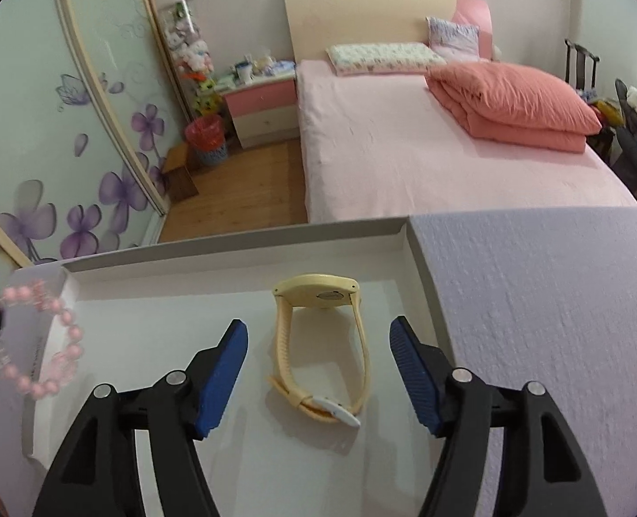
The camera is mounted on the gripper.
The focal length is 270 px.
depth to the yellow watch at (322, 350) ... 16 centimeters
depth to the white tray at (421, 267) ... 15 centimeters
foreground pick, the bench at (540, 298) vs the spot at (235, 328) ... the spot at (235, 328)
depth order the spot at (208, 149) vs the spot at (547, 253) - farther ... the spot at (208, 149)
the spot at (103, 305) z-depth ... 19 centimeters
